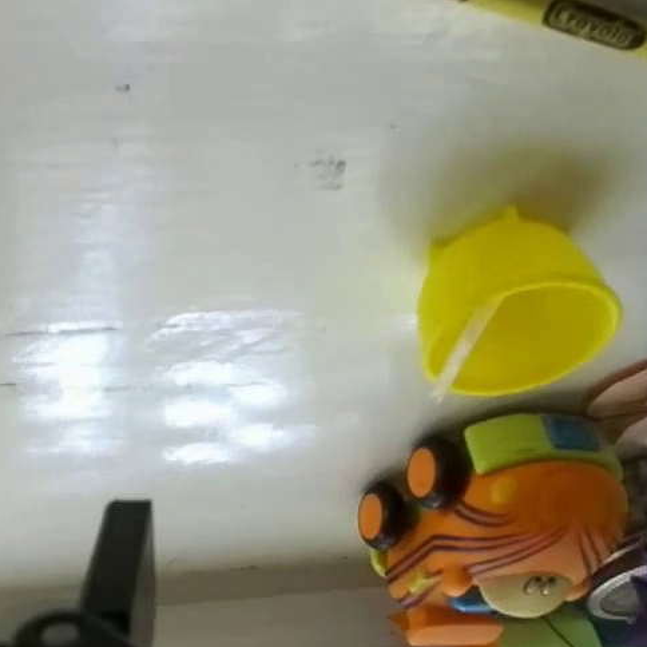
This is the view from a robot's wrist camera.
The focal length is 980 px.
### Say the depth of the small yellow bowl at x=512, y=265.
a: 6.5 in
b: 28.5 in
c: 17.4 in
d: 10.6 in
d

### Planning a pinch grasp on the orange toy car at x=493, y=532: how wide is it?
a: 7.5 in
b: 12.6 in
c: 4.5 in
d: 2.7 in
c

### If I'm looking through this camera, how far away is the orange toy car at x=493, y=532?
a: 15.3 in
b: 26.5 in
a

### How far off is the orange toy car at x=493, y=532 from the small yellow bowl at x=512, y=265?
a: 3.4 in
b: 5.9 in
b

